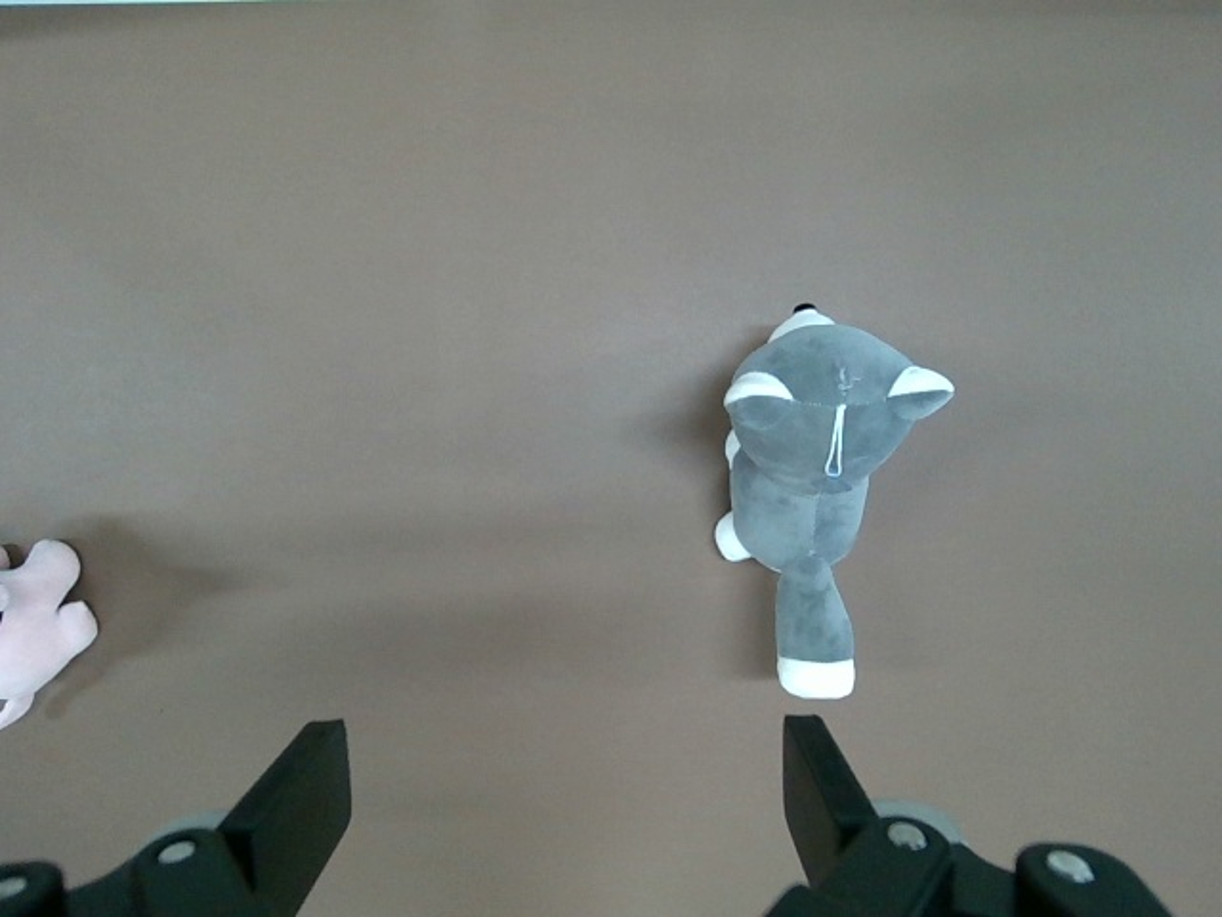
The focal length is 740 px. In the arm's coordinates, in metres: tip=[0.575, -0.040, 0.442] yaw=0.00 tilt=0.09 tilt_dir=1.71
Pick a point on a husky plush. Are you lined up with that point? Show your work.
Husky plush: pixel (825, 400)
Spot straight below the gripper: (604, 517)
Offset right in the image ≈ 0.139 m
Offset up in the image ≈ 0.086 m
Image right, in the arm's axes = (cos(yaw), sin(yaw)) = (cos(0.00), sin(0.00)) = (1.000, 0.000)
Image up, in the arm's axes = (-sin(yaw), cos(yaw)) = (0.000, 1.000)
Move = offset right · image right + offset up · image up = 0.139 · (1.000, 0.000) + 0.086 · (0.000, 1.000) = (0.139, 0.086) m
Goal = tip + move = (0.575, -0.040) + (0.139, 0.086) = (0.714, 0.046) m
Length of the move = √(0.139² + 0.086²) = 0.163 m
Lined up (within 0.02 m)? 0.163 ≥ 0.02, so no
